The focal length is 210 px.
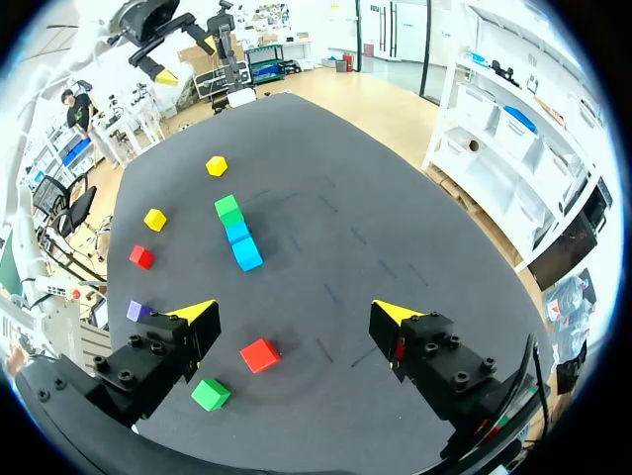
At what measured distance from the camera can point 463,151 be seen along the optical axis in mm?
1063

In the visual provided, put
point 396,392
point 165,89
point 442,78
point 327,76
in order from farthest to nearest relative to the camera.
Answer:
point 327,76
point 165,89
point 442,78
point 396,392

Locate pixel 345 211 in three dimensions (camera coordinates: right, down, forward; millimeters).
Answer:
(48, -42, 331)

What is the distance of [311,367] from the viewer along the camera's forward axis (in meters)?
0.209

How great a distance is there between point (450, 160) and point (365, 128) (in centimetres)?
96.7

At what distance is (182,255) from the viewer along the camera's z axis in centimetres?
29.1

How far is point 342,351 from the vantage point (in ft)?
0.720

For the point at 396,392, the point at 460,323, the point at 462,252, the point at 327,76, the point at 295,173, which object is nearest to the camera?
the point at 396,392

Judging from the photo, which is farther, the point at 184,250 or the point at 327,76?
the point at 327,76

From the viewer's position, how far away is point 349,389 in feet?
0.632

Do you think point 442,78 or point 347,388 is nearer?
point 347,388

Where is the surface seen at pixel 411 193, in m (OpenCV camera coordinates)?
(0.177, -0.079, 0.350)

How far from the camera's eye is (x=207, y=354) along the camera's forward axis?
0.693 feet

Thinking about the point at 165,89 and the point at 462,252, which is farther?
the point at 165,89

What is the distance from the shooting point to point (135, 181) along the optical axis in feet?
1.363

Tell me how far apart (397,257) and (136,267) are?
44.3 centimetres

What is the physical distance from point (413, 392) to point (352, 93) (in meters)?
3.206

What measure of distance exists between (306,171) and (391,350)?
13.98 inches

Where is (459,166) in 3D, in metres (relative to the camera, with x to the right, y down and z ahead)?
(1.025, -0.485, 1.164)

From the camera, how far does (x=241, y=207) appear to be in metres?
0.342

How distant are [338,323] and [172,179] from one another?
1.549 ft

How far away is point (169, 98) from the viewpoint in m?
2.369

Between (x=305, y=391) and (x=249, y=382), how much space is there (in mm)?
66
